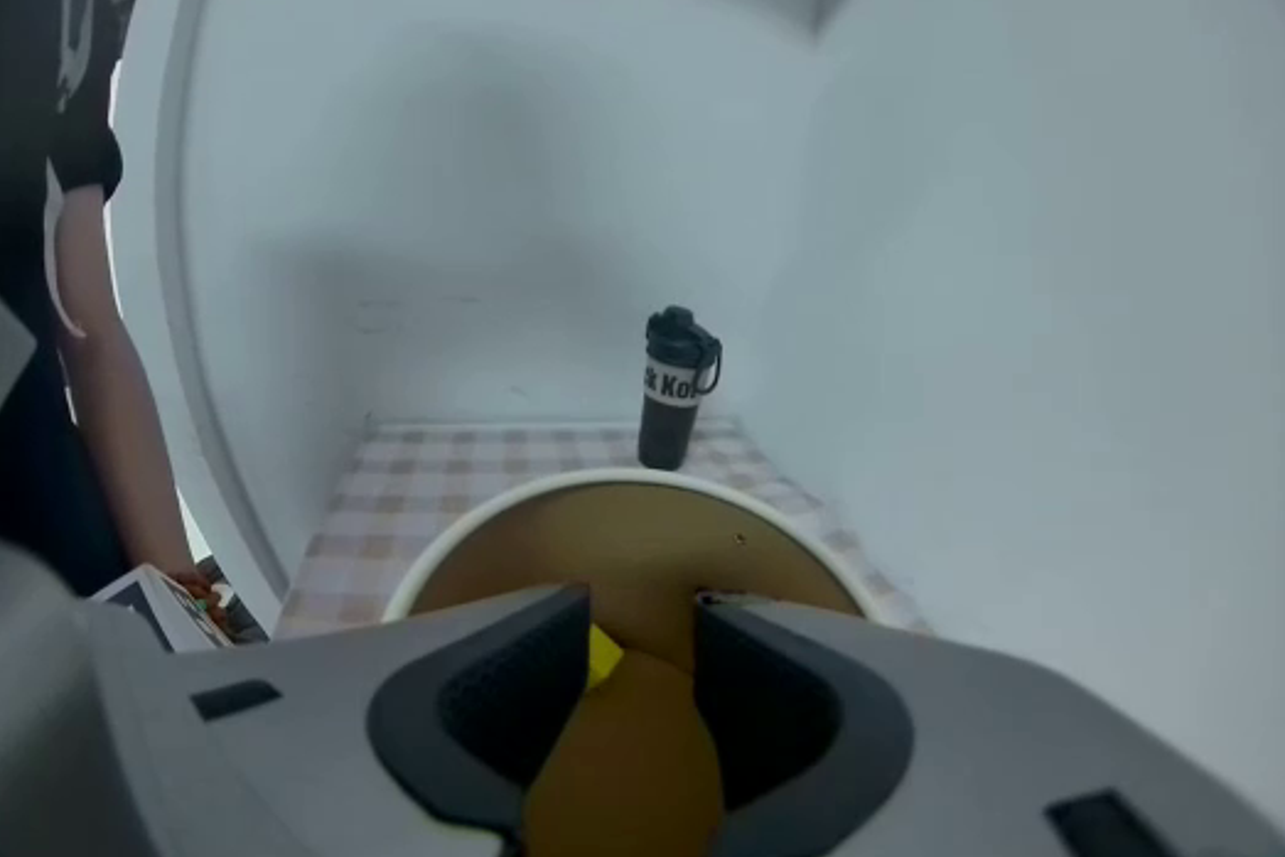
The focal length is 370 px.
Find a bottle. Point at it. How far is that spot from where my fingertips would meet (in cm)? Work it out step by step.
Where the fingertips would meet: at (616, 576), depth ≈ 10.7 cm
Bottle: at (679, 384), depth ≈ 45.4 cm
Forward = object depth - fingertip depth = 45.4 - 10.7 = 34.7 cm
Right of the fingertips ≈ 5.6 cm
Down from the fingertips ≈ -7.6 cm
Straight-line distance = √(forward² + right² + down²) = √(34.7² + 5.6² + (-7.6)²) = 36.0 cm
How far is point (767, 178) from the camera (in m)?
0.53
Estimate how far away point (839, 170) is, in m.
0.44
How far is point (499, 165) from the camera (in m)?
0.43
